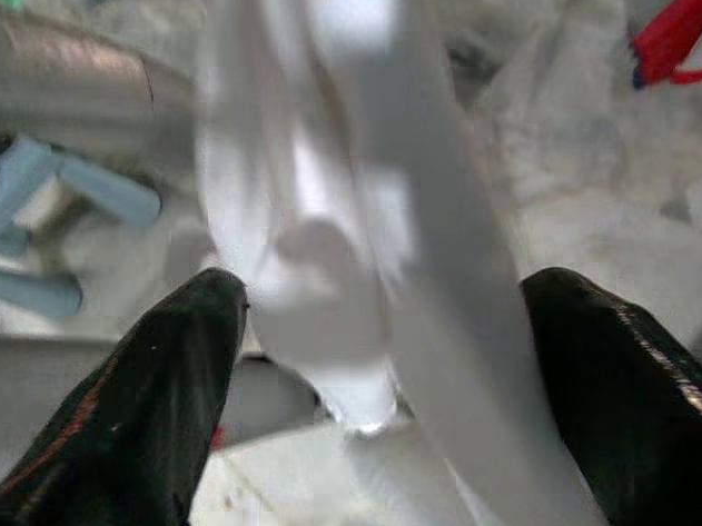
[request] State how much farther from the camera the point at (671, 135) is than the point at (348, 242). (Unit: inches)
[reply] Around 28.2 inches, I think.
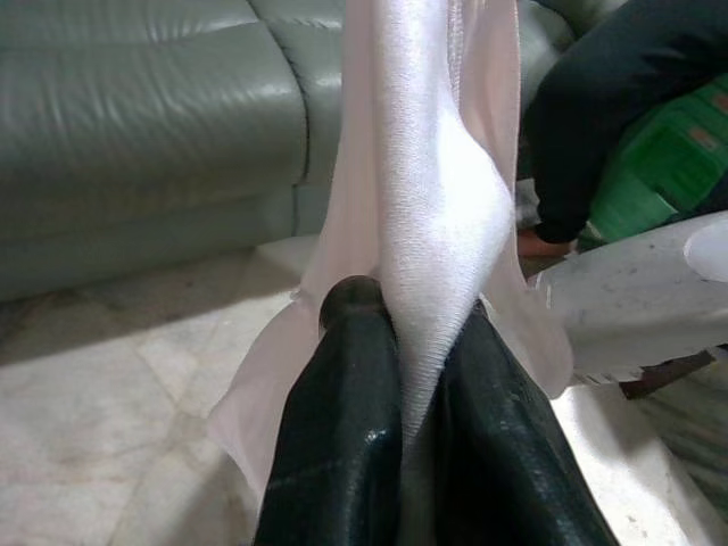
[request] State how much farther from the camera the point at (675, 137) is than the white cloth near (427, 229). (Unit: inches)
[reply] Around 32.9 inches, I think.
